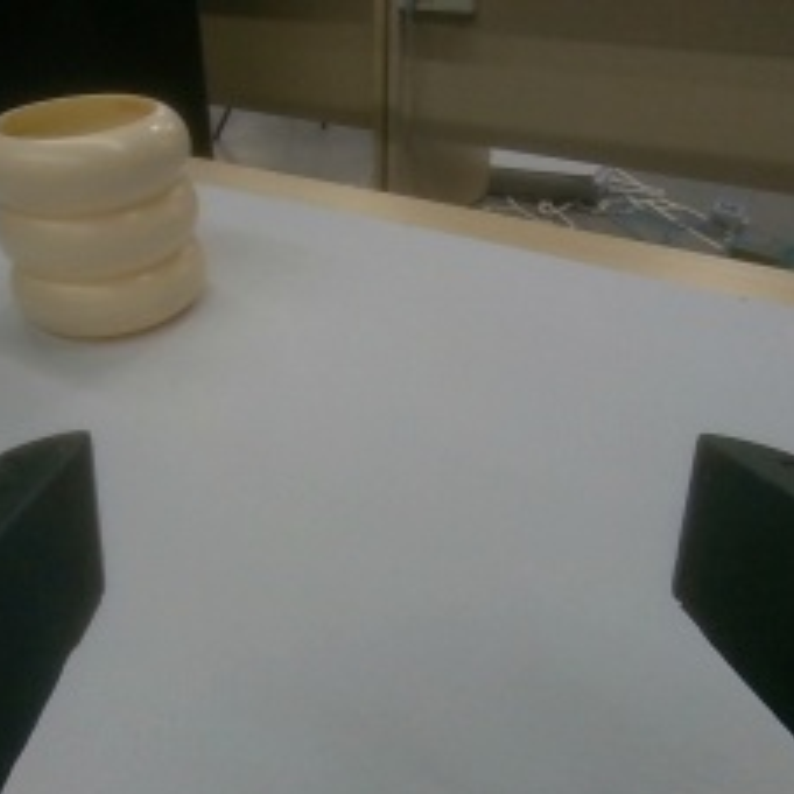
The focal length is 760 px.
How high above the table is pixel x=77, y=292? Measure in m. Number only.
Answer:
0.027
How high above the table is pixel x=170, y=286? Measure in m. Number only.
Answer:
0.020
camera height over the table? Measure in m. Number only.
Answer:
0.193
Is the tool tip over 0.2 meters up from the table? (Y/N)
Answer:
N
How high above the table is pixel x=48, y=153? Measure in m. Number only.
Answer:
0.092
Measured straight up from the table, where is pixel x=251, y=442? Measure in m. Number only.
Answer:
0.000
